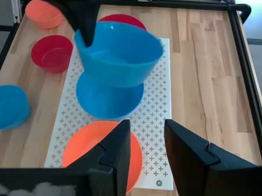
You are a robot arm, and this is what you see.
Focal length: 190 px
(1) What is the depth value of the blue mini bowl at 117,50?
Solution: 306 mm
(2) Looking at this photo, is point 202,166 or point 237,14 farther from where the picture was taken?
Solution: point 237,14
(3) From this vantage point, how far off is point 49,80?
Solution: 541 mm
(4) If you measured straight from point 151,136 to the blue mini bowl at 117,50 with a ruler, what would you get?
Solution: 163 mm
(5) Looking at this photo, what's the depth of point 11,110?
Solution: 495 mm
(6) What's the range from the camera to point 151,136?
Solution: 338 mm
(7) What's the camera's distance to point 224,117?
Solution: 495 mm
